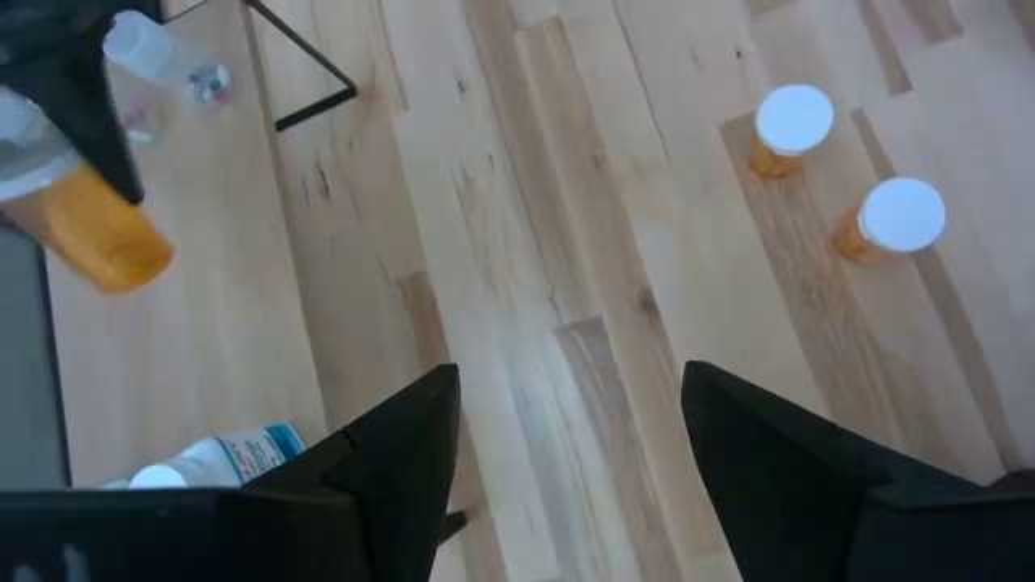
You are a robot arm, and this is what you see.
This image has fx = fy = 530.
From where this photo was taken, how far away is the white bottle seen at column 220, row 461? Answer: 241 millimetres
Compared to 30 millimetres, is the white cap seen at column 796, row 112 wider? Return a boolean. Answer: true
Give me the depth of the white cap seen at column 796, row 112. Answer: 335 millimetres
